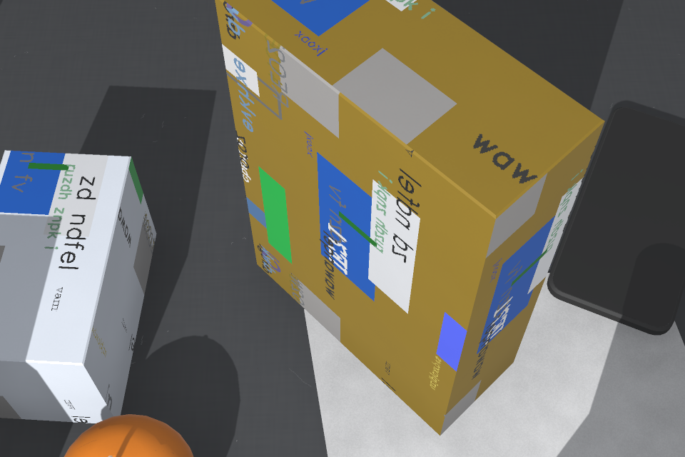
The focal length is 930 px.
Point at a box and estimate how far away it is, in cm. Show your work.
Location: (70, 283)
Endpoints: (78, 153), (78, 422)
Size in the image = 422 - 153 = 269 px
Actual size ≈ 14.1 cm
Distance from the camera = focal length · actual size / size in the image = 930 · 14.1 / 269 = 48.7 cm
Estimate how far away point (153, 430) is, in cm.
43.6
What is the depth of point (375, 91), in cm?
33.7
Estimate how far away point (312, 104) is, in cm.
35.8
